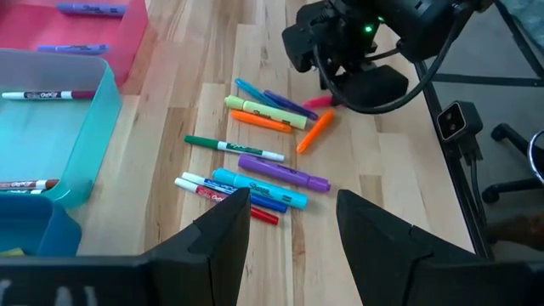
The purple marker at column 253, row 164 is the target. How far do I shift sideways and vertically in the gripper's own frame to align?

left by 0.036 metres, down by 0.075 metres

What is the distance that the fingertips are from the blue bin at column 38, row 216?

0.334 metres

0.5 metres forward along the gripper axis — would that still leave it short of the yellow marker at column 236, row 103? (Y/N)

N

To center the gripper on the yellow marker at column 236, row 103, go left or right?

left

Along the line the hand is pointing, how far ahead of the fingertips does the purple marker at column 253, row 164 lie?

0.230 metres

